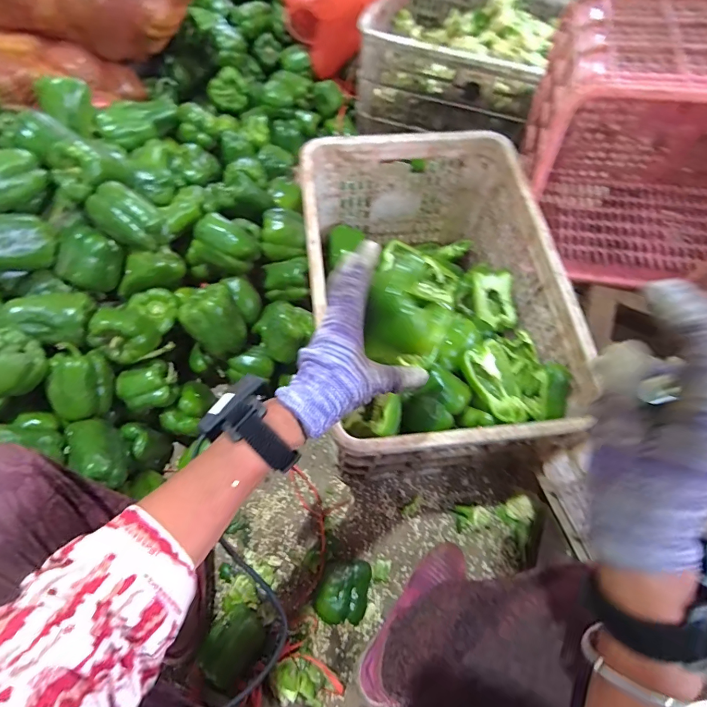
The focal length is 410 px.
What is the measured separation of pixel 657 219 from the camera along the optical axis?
0.883 meters

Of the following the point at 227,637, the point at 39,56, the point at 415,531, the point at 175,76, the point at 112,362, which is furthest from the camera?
the point at 175,76

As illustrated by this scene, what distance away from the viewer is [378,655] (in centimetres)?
58.0

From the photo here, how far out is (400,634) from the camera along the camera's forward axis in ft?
1.793

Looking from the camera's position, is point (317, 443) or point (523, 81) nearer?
point (317, 443)

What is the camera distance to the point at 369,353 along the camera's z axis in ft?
1.379

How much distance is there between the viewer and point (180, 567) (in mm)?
291

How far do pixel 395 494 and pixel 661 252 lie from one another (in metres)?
0.719

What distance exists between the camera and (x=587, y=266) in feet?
2.661

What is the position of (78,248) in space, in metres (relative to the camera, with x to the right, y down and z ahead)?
(-0.424, -0.161, 0.638)

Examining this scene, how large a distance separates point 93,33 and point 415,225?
80.5 cm

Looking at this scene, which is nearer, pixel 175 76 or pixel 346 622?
pixel 346 622

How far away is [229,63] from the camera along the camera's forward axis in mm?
1032

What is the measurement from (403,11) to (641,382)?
1277 mm

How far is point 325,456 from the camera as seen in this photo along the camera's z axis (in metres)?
0.761

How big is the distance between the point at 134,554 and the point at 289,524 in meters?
0.467

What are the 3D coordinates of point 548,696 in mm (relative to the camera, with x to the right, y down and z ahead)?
(139, 245, 295)

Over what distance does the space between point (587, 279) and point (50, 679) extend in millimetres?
883

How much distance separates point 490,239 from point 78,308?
0.725 meters

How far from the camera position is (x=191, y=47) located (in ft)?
3.572

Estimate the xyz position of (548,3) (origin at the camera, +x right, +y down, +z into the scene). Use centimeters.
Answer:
(48.1, -86.4, 102.3)

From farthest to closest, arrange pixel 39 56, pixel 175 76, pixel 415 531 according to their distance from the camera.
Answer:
pixel 175 76, pixel 39 56, pixel 415 531

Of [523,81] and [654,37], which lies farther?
[523,81]
